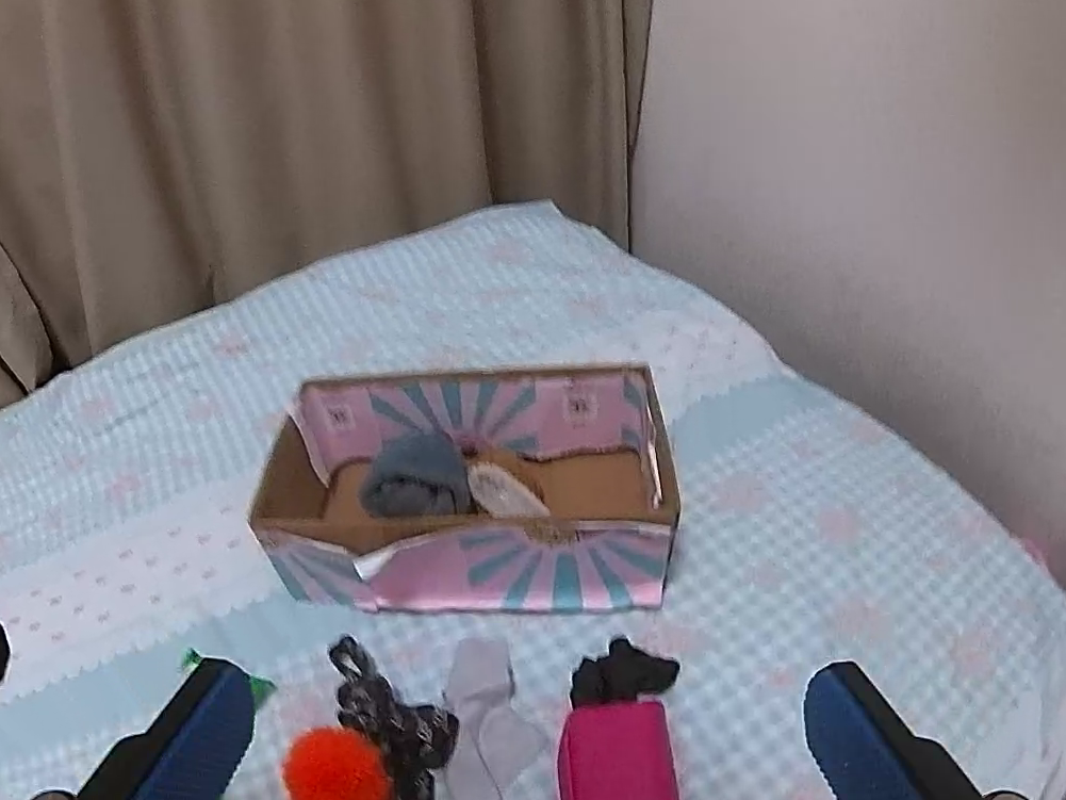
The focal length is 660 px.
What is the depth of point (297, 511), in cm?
52.9
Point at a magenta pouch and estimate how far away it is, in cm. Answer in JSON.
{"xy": [621, 778], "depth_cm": 36.0}
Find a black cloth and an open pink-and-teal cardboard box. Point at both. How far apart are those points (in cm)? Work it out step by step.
Black cloth: pixel (626, 671), depth ≈ 42.2 cm
Open pink-and-teal cardboard box: pixel (482, 581), depth ≈ 48.5 cm
Difference in the image plane ≈ 11.2 cm
Depth difference = 48.5 - 42.2 = 6.3 cm
Total distance = √(difference in the image plane² + depth difference²) = √(11.2² + 6.3²) = 12.9 cm
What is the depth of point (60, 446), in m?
0.674
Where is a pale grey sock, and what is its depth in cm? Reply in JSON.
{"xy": [488, 740], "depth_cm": 42.3}
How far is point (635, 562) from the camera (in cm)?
46.5
